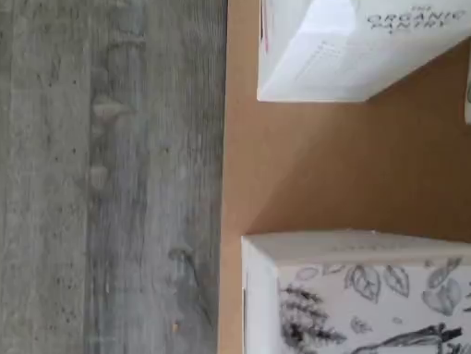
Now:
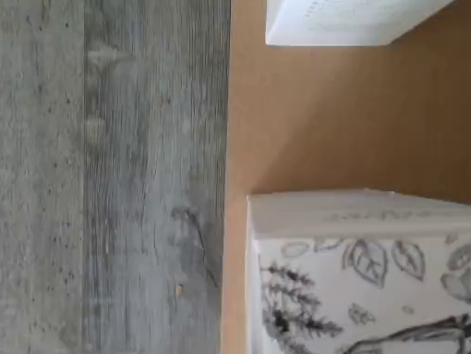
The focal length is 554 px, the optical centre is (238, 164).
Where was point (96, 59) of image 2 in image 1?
[101, 112]
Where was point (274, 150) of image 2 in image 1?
[266, 195]
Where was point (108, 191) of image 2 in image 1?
[109, 234]
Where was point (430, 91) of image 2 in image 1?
[403, 142]
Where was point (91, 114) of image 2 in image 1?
[95, 162]
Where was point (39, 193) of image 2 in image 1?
[44, 237]
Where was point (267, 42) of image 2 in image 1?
[258, 98]
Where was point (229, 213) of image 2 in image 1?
[225, 253]
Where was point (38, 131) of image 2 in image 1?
[45, 179]
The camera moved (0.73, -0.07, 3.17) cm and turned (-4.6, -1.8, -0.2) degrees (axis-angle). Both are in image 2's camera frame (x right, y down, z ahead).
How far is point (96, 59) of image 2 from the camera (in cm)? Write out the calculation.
In image 1: (101, 112)
Lens distortion: small
With the camera's turn undone = (101, 112) rotated by (4.6, 1.8, 0.2) degrees = (118, 67)
Parallax in x = 118 - 96 = 22 px
Pixels from centre = 118 - 238 = -120 px
Depth = (focal length · move right - pixels from centre · move ahead) / parallax = (554 · 0.73 - (-120) · 3.17) / 22 = (404.42 - (-380.4)) / 22 = 784.82 / 22 = 35.7 cm
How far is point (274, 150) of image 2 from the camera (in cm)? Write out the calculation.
In image 1: (266, 195)
Lens distortion: small
With the camera's turn undone = (266, 195) rotated by (4.6, 1.8, 0.2) degrees = (283, 151)
Parallax in x = 283 - 274 = 9 px, too small to triangulate
Depth ≈ 30.0 cm
